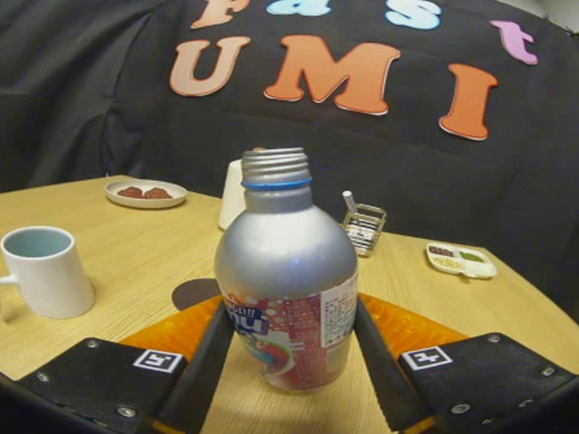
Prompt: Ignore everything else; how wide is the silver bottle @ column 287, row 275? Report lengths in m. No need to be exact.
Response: approx. 0.06 metres

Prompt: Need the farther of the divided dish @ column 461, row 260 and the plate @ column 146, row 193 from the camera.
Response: the plate

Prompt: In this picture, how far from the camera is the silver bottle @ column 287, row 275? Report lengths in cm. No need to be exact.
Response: approx. 10 centimetres

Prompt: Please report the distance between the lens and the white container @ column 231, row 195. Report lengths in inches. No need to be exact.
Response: approx. 21 inches

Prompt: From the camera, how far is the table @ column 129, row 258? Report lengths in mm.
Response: approx. 354 millimetres

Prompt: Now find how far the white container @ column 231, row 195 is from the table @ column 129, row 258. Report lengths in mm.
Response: approx. 242 millimetres

